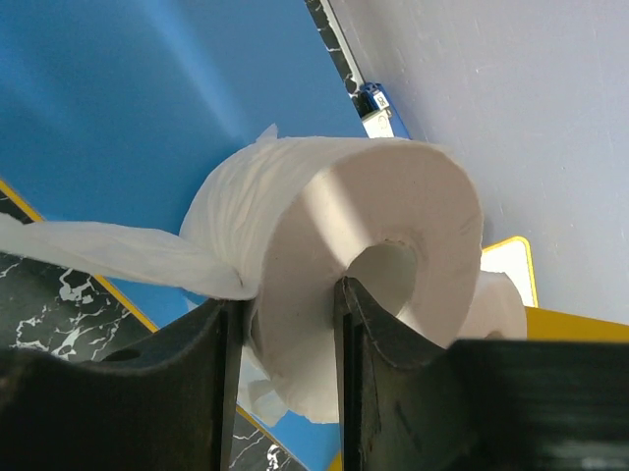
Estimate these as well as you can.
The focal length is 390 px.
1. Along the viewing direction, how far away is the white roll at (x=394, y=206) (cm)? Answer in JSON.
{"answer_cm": 13.4}
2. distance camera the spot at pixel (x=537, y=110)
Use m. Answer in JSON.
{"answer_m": 0.416}
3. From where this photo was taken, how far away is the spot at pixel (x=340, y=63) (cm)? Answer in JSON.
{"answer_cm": 46.6}
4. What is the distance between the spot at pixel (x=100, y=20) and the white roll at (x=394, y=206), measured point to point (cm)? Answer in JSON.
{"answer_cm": 15.9}
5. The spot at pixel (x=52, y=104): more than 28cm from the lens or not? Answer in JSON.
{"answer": false}
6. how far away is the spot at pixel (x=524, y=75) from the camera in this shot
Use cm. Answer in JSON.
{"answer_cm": 40.1}
